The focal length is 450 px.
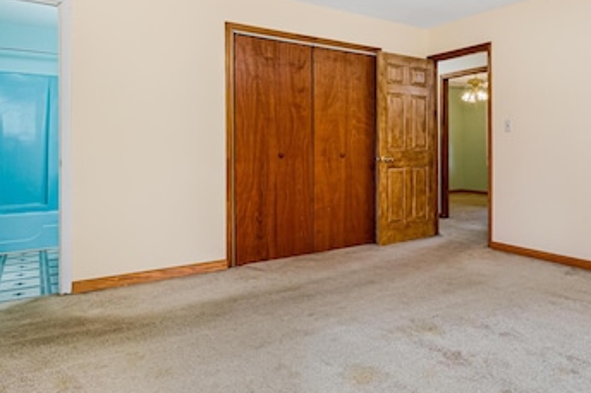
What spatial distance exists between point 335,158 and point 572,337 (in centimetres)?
287

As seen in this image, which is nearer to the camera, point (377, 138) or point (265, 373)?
point (265, 373)

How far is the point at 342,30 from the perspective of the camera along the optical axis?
4490 millimetres

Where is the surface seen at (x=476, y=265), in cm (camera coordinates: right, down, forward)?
(161, 61, 378)

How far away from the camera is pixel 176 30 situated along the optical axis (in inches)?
151

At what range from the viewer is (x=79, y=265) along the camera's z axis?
368 cm

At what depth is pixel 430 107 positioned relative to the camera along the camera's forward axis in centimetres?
500

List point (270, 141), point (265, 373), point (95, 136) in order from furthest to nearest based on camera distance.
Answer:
1. point (270, 141)
2. point (95, 136)
3. point (265, 373)

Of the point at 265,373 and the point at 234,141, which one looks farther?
the point at 234,141

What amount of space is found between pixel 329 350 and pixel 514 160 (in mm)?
2809

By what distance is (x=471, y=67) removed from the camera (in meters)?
6.45

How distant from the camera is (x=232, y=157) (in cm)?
415

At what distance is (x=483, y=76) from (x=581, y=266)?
566 centimetres

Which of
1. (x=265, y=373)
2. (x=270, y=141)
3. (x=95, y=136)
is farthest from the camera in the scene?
(x=270, y=141)

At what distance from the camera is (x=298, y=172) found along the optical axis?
4.48 metres

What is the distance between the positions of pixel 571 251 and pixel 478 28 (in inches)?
96.2

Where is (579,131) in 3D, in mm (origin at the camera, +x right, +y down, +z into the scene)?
(2441, -552, 3394)

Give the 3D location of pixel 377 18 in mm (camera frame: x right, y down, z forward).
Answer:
(891, -1943, 4622)

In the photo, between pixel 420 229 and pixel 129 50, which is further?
pixel 420 229

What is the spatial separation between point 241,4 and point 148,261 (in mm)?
2288

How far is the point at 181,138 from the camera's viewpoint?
12.9 feet

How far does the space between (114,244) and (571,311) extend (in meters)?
3.25

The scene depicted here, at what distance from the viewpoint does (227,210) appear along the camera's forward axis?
13.6 feet
